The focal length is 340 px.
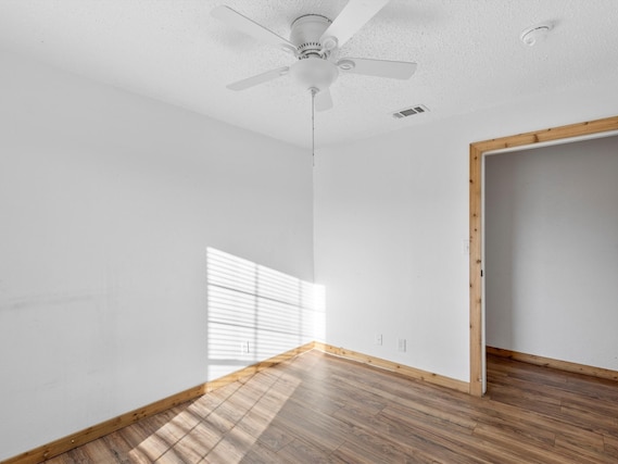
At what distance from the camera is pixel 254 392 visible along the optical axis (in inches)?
115

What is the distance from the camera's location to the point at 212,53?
1.94 m

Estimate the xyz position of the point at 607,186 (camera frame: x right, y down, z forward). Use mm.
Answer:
(2871, -438, 3292)

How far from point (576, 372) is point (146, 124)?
14.8 feet

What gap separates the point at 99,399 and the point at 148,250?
3.45 feet

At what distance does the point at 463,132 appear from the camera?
2982 mm

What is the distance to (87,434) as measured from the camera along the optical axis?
2204 millimetres

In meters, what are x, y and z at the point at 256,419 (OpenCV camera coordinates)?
(-0.39, 1.39, 2.50)

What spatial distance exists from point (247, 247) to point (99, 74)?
178 centimetres

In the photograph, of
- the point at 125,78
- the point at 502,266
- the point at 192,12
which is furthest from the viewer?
the point at 502,266

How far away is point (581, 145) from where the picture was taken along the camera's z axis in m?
3.38

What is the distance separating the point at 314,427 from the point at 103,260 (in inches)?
74.2

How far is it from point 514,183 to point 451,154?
4.14ft

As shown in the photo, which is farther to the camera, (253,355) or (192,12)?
(253,355)

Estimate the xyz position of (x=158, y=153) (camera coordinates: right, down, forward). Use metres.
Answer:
(-1.18, -0.61, 2.61)

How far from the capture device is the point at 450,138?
3.06 meters

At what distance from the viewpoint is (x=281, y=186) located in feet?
12.1

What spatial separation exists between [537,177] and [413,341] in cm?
221

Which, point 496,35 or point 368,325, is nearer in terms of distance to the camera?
point 496,35

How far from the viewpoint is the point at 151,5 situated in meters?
1.55

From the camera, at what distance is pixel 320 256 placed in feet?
13.3

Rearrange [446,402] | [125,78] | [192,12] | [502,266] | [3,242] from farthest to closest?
[502,266]
[446,402]
[125,78]
[3,242]
[192,12]

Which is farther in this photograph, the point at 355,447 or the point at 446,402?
the point at 446,402
